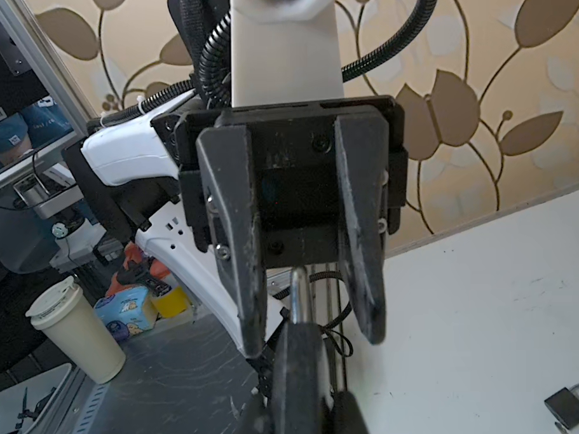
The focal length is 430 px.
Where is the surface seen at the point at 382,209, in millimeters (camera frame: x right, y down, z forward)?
(34, -3, 156)

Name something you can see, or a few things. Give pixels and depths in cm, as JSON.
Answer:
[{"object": "black padlock", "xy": [300, 382], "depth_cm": 9.0}]

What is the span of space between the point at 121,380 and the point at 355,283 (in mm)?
826

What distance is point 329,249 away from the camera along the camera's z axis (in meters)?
0.199

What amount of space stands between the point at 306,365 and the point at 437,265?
0.666 meters

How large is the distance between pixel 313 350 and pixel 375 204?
62 millimetres

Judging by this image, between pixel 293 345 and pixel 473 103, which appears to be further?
pixel 473 103

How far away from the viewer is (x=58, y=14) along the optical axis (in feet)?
2.190

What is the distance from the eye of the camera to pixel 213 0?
23.5 centimetres

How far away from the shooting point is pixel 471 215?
2.665 ft

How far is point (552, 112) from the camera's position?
2.309 feet

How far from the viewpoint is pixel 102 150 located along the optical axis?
0.426 metres

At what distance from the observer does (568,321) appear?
0.539 meters

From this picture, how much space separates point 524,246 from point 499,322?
0.461ft

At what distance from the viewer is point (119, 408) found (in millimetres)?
788

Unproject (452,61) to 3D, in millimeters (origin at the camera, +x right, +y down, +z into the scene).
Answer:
(269, -239, 671)

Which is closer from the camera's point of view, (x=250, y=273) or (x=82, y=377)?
(x=250, y=273)

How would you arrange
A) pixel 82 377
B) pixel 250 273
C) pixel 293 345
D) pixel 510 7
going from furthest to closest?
pixel 82 377, pixel 510 7, pixel 250 273, pixel 293 345
